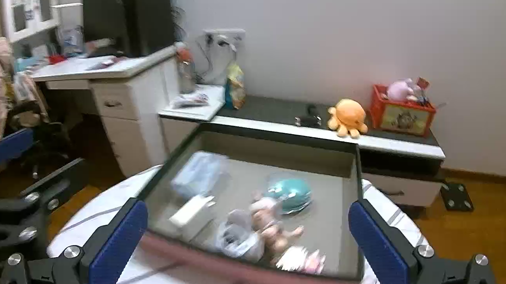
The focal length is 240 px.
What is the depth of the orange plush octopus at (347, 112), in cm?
107.3
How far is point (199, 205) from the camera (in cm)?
28.8
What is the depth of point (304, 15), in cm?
109.7
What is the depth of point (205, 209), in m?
0.292
